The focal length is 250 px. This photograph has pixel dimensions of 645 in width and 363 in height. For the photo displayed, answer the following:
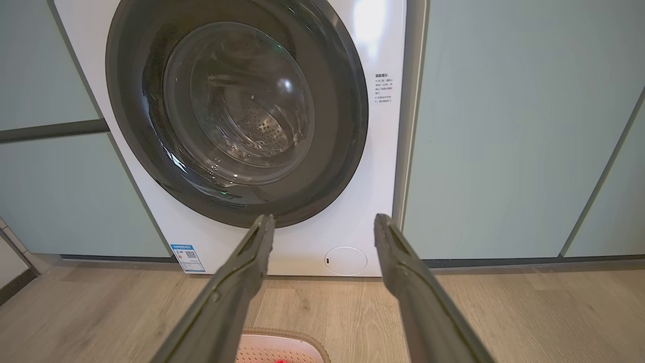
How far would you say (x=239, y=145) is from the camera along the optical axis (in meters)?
0.55

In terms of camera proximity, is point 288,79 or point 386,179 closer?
point 288,79

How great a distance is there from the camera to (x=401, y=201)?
57.8 centimetres

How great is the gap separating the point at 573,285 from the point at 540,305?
137mm

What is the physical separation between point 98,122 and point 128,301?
20.80 inches

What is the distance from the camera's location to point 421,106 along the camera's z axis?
0.47 meters

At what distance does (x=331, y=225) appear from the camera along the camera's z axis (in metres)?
0.60

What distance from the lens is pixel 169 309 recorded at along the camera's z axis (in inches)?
26.81

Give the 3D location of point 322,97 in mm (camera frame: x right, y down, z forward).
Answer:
(3, -147, 448)

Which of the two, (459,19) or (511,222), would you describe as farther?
(511,222)

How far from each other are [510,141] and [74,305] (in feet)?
4.08

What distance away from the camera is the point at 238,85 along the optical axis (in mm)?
486

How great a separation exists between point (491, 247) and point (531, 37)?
48.1cm

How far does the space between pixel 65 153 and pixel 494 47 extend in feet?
3.11

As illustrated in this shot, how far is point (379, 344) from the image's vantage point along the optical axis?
0.56m

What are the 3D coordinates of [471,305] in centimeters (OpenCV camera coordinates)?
(38.3, 32.0, 61.9)

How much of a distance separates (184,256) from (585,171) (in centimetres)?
102.5

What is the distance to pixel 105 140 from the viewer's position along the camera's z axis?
0.55 metres

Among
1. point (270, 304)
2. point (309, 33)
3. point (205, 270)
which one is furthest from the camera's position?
point (205, 270)

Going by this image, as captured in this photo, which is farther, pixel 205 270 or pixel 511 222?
pixel 205 270

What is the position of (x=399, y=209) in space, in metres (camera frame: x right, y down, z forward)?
(0.185, 0.072, 0.587)

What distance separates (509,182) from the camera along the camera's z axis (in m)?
0.54

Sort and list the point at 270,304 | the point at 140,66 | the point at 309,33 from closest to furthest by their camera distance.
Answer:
the point at 309,33 < the point at 140,66 < the point at 270,304
